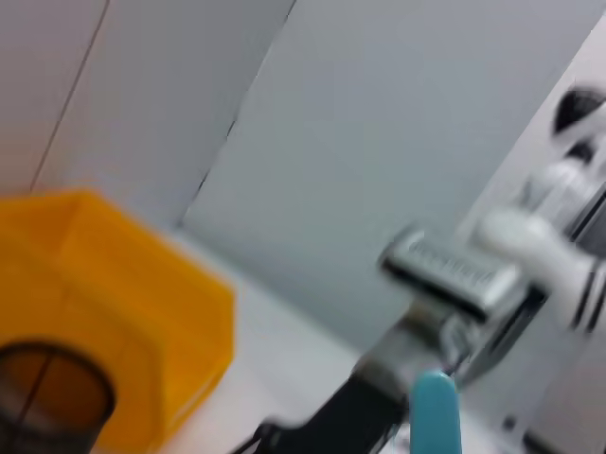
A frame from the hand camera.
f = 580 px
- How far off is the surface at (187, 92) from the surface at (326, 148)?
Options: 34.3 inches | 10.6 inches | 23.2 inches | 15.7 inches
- 10.6 inches
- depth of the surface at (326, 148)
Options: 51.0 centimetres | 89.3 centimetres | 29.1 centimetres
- 89.3 centimetres
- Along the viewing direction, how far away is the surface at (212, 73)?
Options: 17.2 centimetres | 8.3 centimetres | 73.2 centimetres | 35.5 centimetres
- 73.2 centimetres
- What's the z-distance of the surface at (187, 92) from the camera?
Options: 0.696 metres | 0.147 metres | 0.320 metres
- 0.696 metres
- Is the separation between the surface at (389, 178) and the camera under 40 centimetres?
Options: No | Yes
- No
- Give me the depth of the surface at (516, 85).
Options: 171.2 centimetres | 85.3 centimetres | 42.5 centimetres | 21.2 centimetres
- 85.3 centimetres
